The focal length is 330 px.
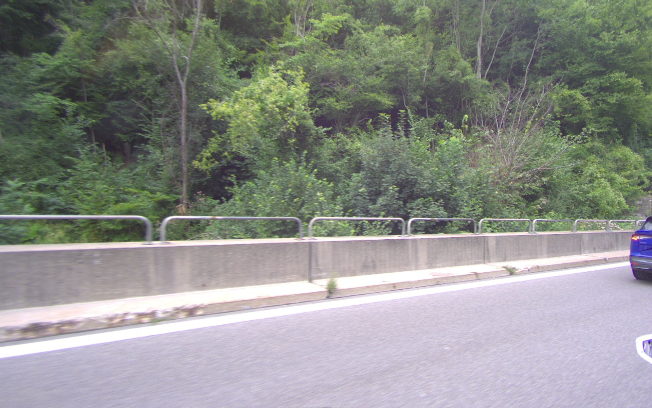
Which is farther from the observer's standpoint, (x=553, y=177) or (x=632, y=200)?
(x=632, y=200)

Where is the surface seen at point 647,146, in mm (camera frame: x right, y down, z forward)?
(22140, -3999, 23214)

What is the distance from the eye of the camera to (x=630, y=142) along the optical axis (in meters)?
23.1

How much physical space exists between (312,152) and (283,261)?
941 centimetres

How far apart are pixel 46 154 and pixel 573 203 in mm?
26824

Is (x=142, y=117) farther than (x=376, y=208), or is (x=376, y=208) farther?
(x=142, y=117)

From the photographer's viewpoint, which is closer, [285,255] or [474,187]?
[285,255]

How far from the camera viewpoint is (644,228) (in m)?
6.36

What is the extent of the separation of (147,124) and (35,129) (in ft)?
17.1

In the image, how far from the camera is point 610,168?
21.1 meters

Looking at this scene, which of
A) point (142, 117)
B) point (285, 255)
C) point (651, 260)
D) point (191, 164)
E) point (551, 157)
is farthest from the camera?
point (142, 117)

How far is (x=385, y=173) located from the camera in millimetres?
13264

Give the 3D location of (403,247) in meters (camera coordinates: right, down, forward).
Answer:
(1.63, 0.84, 7.25)

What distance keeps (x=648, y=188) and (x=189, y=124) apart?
2648 cm

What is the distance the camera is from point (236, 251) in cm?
543

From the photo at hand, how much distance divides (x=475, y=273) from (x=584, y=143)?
57.6ft

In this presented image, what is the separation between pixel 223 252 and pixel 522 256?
8177 mm

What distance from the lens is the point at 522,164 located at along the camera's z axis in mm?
17716

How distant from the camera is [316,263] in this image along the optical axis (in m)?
6.09

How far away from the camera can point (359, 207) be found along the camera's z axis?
42.8 feet

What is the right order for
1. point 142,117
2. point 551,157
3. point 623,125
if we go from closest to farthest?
point 551,157, point 142,117, point 623,125

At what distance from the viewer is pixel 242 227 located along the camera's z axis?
1120cm

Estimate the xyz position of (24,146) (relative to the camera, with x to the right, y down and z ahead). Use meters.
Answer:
(-13.92, -2.64, 15.29)
